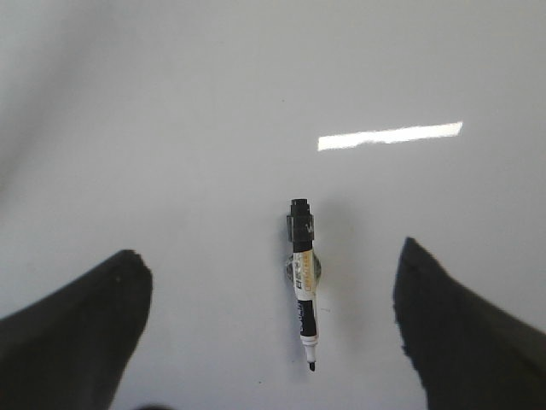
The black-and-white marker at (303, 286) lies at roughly 12.9 inches from the camera.
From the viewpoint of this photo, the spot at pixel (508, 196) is 13.7 inches away.
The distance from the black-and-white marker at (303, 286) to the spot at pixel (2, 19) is 13.4 inches.
